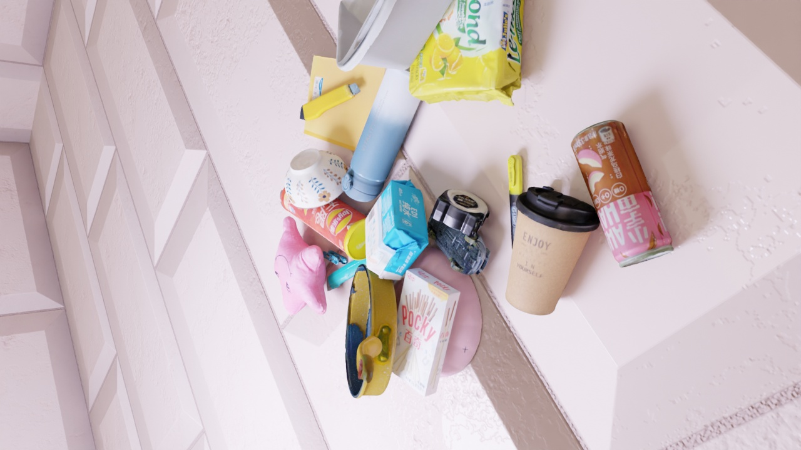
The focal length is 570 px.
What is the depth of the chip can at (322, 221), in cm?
97.3
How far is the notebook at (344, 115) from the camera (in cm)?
98.1
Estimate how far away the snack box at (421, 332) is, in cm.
79.1
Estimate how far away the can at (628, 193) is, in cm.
59.8
